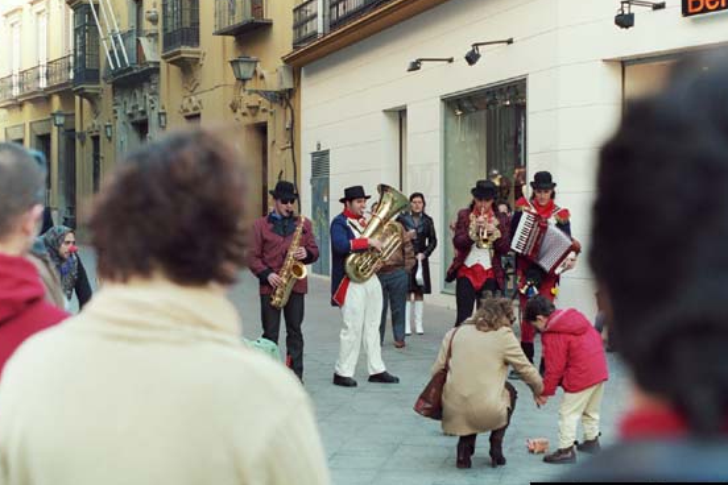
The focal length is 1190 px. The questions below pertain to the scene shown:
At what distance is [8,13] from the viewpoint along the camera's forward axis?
163 ft

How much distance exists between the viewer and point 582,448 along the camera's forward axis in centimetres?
771

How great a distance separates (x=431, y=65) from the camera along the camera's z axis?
59.1 feet

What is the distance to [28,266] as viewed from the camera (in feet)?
9.61

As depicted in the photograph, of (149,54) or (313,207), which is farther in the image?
(149,54)

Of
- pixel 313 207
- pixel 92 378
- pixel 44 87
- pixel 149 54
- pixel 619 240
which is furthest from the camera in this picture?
pixel 44 87

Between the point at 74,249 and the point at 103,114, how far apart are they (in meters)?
30.6

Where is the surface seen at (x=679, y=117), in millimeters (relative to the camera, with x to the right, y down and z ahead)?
(287, -113, 1074)

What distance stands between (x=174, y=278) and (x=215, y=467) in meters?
0.35

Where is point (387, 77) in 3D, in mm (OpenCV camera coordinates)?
(390, -2799, 20053)

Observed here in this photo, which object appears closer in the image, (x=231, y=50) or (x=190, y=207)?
(x=190, y=207)

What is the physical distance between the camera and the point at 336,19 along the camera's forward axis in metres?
22.1

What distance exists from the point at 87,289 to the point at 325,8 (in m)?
13.7

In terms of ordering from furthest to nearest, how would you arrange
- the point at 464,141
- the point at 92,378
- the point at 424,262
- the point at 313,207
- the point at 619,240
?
the point at 313,207 > the point at 464,141 > the point at 424,262 > the point at 92,378 > the point at 619,240

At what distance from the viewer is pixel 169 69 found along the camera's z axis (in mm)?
32916

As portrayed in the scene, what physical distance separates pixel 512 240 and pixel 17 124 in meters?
41.1

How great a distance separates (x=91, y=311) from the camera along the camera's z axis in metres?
2.14

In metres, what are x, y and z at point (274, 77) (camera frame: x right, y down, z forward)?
(-1.92, -3.58, 25.64)

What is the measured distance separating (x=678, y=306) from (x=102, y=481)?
1.25 metres

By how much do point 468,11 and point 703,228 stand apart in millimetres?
15923

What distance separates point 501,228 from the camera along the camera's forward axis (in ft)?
37.4

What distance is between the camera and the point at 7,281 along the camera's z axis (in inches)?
113

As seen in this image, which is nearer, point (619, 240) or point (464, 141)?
point (619, 240)
